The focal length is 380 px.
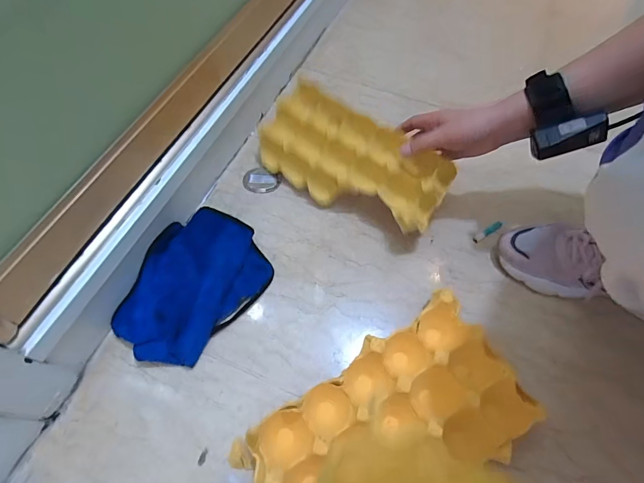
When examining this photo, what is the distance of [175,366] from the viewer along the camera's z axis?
447mm

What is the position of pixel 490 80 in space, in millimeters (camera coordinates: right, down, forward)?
(347, -330, 775)

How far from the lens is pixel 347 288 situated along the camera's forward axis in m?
0.503

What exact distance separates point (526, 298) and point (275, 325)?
330mm

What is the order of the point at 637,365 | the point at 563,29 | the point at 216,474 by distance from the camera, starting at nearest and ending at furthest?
1. the point at 216,474
2. the point at 637,365
3. the point at 563,29

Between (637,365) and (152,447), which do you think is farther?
(637,365)

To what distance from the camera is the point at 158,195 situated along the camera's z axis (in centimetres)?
45.7

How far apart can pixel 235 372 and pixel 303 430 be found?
0.111 metres

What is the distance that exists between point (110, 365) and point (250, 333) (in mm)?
165

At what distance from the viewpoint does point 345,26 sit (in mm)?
775

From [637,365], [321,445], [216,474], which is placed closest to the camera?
[321,445]

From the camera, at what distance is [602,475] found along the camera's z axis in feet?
1.313

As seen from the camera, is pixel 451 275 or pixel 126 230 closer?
pixel 126 230

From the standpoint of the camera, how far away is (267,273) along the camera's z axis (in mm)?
504

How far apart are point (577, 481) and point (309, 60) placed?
29.30 inches

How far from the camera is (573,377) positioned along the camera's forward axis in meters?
0.453

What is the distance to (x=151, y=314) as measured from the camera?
44.5cm

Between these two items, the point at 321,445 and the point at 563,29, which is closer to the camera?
the point at 321,445

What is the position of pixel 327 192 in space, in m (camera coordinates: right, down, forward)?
(0.008, -0.071, 0.543)

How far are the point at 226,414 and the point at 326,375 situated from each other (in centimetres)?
12.1

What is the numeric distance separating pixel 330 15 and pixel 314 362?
719 millimetres

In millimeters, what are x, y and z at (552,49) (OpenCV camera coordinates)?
(553, -460, 905)

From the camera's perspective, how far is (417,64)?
774mm
